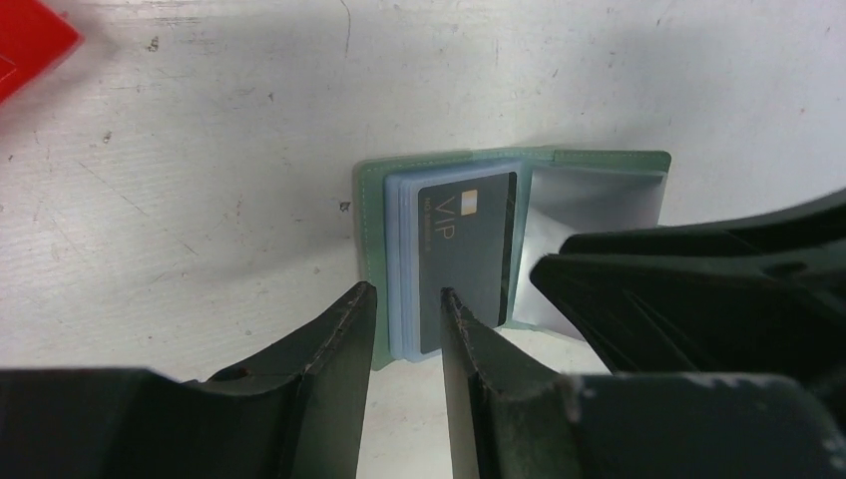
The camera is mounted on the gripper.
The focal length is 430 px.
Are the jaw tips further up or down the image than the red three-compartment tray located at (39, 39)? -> down
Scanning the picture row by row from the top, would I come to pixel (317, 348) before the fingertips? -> no
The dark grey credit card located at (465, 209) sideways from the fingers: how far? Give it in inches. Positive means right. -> 1.0
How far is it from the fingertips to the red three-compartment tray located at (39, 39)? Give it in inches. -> 4.7
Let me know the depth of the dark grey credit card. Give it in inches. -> 7.7
